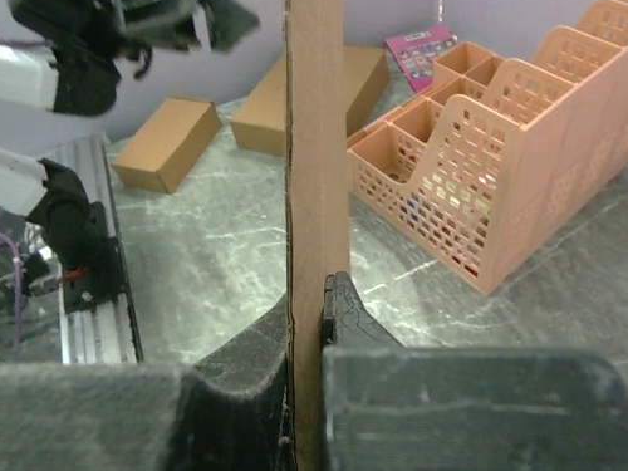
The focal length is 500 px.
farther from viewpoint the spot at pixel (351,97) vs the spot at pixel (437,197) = The spot at pixel (351,97).
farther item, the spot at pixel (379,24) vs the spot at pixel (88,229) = The spot at pixel (379,24).
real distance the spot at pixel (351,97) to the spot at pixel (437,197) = 0.31 m.
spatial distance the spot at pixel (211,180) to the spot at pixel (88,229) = 0.20 m.
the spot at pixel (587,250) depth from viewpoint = 0.64 m.
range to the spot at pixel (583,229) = 0.66 m.
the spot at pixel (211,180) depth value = 0.82 m.
